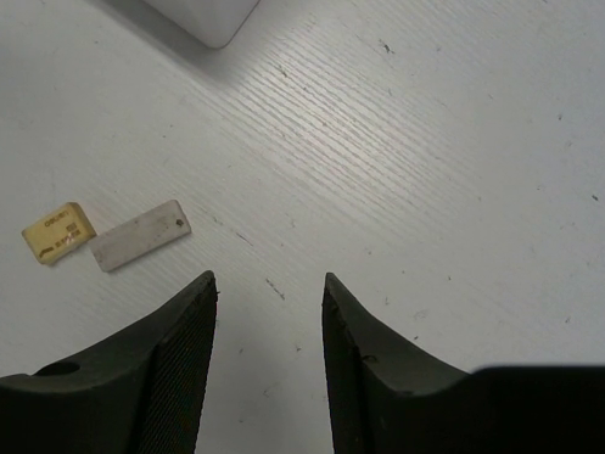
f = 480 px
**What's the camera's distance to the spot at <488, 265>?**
About 28.1 cm from the camera.

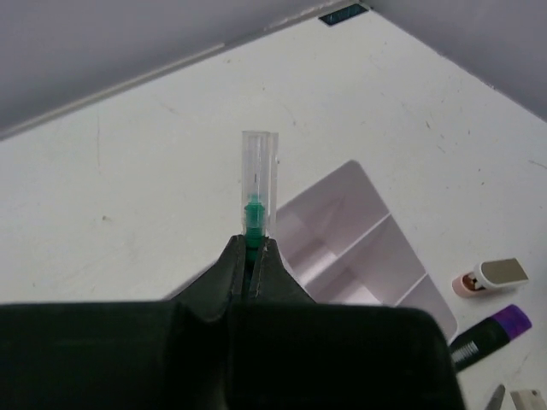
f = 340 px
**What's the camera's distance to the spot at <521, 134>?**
About 48.4 cm from the camera.

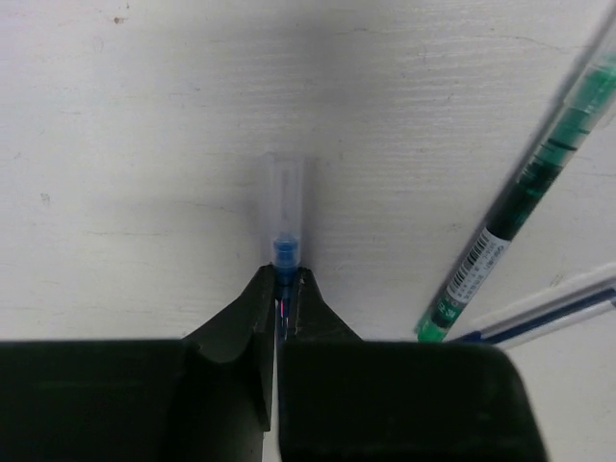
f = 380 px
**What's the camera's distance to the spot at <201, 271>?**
About 15.7 cm from the camera.

